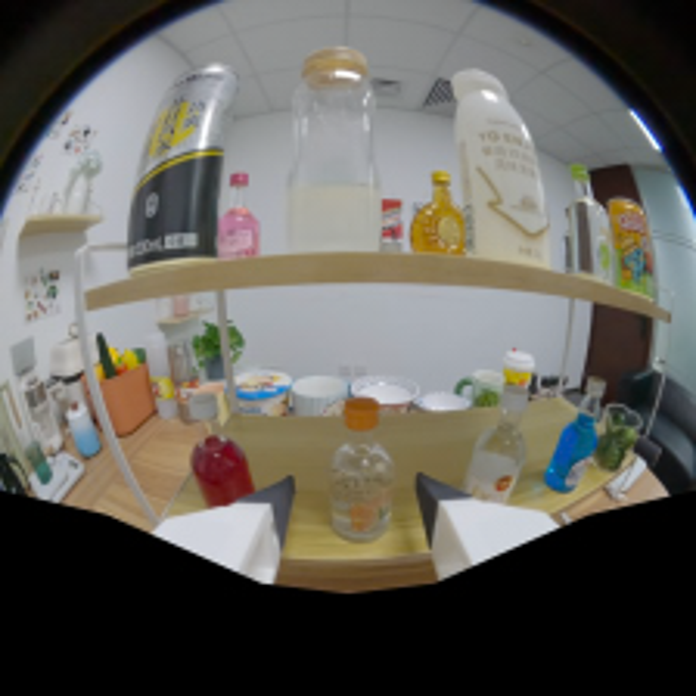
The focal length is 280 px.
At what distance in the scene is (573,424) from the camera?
0.157m

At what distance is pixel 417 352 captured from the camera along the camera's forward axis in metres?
2.046

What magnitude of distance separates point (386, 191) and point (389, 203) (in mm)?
104

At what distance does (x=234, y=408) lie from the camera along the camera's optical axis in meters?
0.318

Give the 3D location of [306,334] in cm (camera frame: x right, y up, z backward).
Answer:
(-31.1, 11.7, -198.9)

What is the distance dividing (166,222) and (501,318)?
2.340 m

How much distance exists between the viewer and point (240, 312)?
6.334 feet

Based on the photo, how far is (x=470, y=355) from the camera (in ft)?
6.777

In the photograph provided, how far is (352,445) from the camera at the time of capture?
14.1cm

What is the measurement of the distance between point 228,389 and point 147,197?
10.18 inches

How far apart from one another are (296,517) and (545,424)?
301 millimetres

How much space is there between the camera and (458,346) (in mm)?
2040

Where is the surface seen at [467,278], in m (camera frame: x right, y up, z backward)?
(0.044, 0.027, -0.091)

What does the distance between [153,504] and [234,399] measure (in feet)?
0.856

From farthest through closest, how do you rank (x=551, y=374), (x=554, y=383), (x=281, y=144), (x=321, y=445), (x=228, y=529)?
(x=551, y=374), (x=281, y=144), (x=554, y=383), (x=321, y=445), (x=228, y=529)

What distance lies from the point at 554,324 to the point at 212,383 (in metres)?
2.712

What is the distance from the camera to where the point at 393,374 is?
2089mm

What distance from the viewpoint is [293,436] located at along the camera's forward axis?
10.87 inches

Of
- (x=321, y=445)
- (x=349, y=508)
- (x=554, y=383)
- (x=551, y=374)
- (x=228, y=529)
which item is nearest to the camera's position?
(x=228, y=529)

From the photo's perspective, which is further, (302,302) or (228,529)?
(302,302)

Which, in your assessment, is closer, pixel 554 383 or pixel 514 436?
pixel 514 436

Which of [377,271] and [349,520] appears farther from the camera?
[349,520]

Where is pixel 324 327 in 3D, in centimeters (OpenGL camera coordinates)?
(-17.1, 16.2, -197.8)
